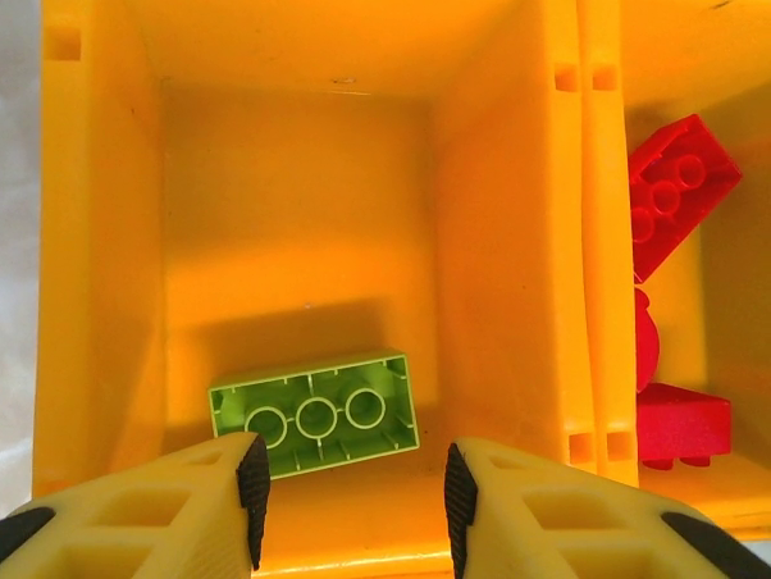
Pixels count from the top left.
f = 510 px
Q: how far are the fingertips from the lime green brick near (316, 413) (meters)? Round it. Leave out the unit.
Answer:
0.07
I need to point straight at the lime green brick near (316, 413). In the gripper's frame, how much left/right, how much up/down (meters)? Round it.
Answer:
0.01 to the left and 0.04 down
